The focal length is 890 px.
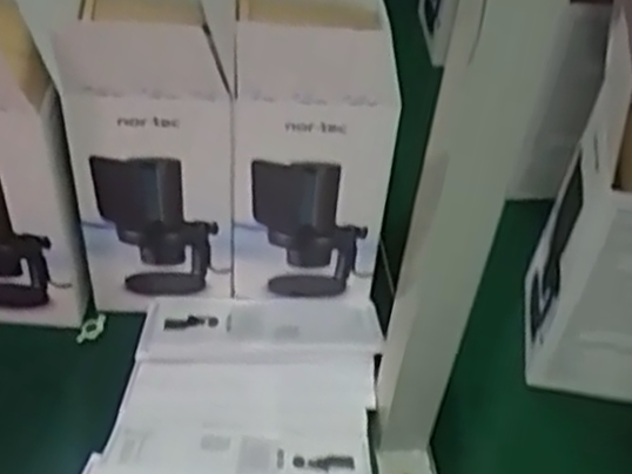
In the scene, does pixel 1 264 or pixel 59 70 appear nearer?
pixel 59 70

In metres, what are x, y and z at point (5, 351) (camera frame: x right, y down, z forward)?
(-0.259, 0.095, 0.739)

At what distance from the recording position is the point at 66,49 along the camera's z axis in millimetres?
546

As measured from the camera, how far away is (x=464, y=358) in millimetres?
987

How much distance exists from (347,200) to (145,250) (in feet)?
0.550

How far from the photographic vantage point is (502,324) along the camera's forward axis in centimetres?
94.6

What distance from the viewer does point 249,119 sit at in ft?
1.970

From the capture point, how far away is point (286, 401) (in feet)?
2.195

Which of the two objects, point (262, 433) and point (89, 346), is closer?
point (262, 433)

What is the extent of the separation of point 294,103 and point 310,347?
0.202 meters

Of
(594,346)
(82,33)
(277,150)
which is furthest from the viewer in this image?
(594,346)

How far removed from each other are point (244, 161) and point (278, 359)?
15.9cm

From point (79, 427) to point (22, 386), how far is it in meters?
0.062

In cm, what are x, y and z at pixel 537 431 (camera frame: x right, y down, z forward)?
(23.1, 20.2, 92.9)

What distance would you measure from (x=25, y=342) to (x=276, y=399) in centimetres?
22.5

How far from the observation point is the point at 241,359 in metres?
0.685

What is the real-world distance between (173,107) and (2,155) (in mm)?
118

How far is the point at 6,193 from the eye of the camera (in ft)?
2.017

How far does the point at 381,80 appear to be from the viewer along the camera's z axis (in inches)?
22.61

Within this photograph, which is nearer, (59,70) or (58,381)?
(59,70)

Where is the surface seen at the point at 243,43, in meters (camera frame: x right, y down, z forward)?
(-0.045, -0.121, 0.550)

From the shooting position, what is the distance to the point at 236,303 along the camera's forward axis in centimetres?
74.4

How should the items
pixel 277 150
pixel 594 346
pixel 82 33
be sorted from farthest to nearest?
pixel 594 346 → pixel 277 150 → pixel 82 33
